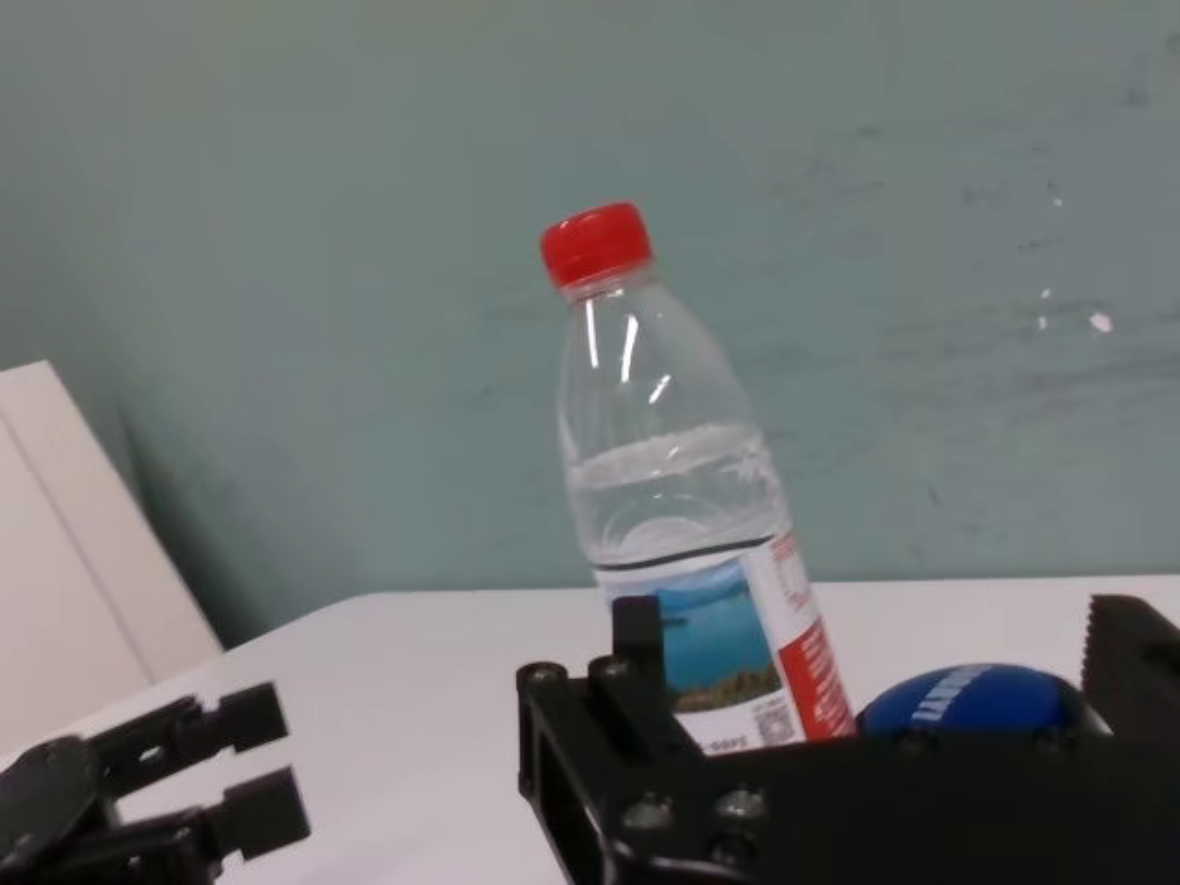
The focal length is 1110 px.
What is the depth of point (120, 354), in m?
1.281
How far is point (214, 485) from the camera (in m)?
1.231
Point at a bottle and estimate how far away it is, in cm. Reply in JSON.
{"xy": [677, 506], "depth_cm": 31.5}
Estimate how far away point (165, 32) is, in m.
0.973
